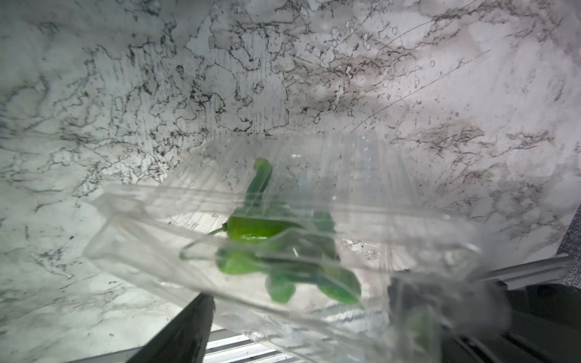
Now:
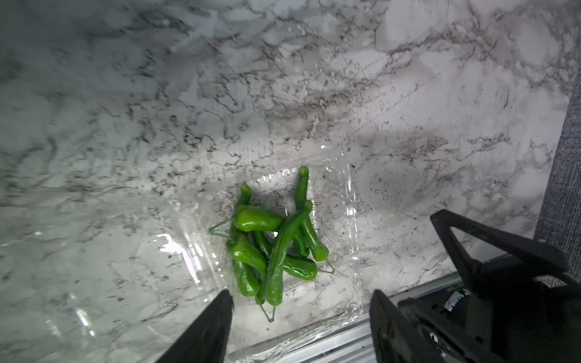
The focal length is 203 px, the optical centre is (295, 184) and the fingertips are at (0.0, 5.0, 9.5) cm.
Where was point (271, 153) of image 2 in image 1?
[286, 123]
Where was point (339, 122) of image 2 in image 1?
[366, 96]
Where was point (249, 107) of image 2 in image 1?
[266, 66]
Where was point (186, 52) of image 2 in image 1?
out of view
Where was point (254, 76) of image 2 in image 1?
[275, 29]
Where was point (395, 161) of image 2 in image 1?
[422, 148]
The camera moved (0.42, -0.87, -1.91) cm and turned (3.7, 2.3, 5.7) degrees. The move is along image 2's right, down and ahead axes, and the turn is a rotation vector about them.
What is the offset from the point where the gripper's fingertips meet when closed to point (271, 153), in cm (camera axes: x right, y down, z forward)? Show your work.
Match in image 1: (286, 123)
Lens distortion: small, but non-square pixels can throw off triangulation
Estimated depth ≈ 19.9 cm
Right of the camera ≈ -2.4 cm
Down from the camera ≈ -2.8 cm
Offset = (right, down, depth) − fingertips = (-2.4, -2.8, 19.9) − (0.0, 5.0, 9.5) = (-2.4, -7.8, 10.4) cm
Is that point where the fingertips would close? no
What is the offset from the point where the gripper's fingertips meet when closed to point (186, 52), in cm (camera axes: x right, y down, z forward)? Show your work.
Match in image 1: out of view, so can't triangulate
Estimated depth ≈ 15.9 cm
Right of the camera ≈ -8.6 cm
Down from the camera ≈ -9.7 cm
Offset = (right, down, depth) − fingertips = (-8.6, -9.7, 15.9) − (0.0, 5.0, 9.5) = (-8.6, -14.7, 6.4) cm
Is that point where the fingertips would close? no
